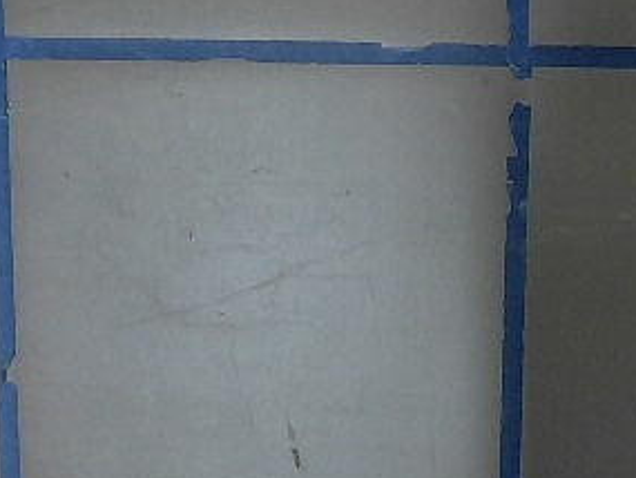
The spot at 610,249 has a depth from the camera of 18.6 inches.
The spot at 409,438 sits 19.9 inches from the camera.
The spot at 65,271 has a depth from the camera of 20.0 inches.
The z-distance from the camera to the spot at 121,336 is 20.1 inches.
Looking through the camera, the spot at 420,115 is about 18.5 inches away.
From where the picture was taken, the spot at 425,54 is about 18.2 inches away.
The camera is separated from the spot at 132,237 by 19.7 inches.
